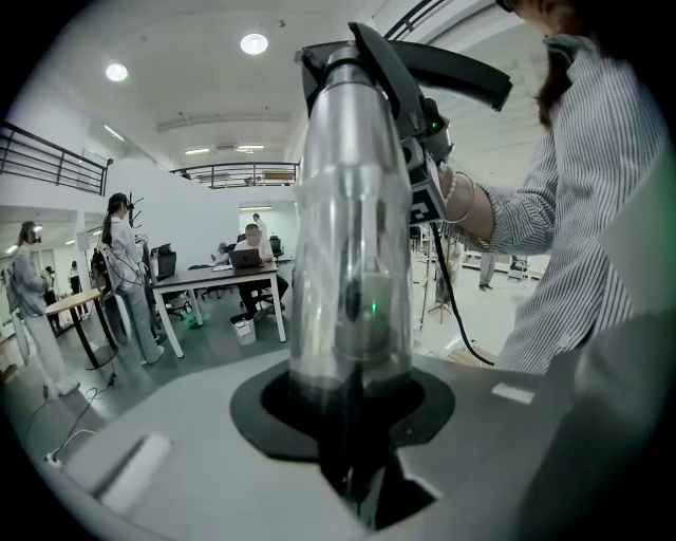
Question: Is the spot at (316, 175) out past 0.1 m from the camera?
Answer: no

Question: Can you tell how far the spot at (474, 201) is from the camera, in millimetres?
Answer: 183 mm

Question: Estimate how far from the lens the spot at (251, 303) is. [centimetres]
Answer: 179.9 cm

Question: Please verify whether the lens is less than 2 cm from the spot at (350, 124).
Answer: no

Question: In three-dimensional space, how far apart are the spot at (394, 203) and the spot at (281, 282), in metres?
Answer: 1.982 m

